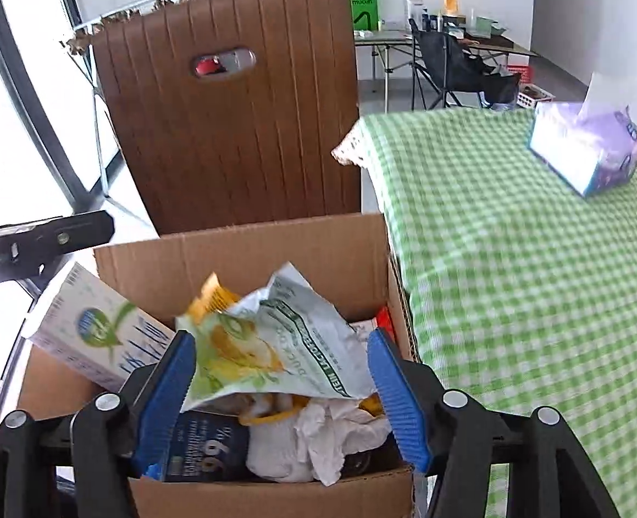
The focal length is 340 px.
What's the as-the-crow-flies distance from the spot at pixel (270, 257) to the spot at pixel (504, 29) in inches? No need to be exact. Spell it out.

Ninety inches.

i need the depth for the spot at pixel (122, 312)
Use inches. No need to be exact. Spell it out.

Ten inches.

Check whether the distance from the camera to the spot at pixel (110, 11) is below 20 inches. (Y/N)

N.

